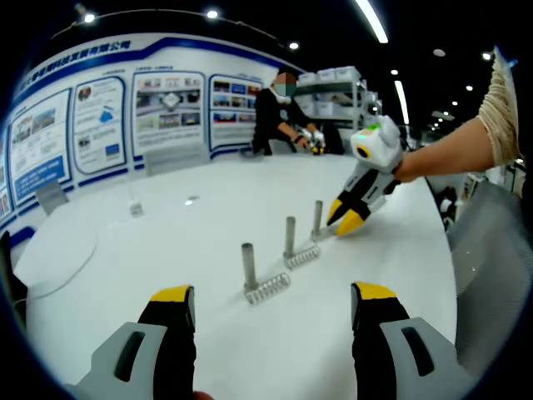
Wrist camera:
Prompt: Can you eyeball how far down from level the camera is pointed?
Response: 21 deg

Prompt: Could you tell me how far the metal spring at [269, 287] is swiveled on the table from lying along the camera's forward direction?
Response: 55 deg

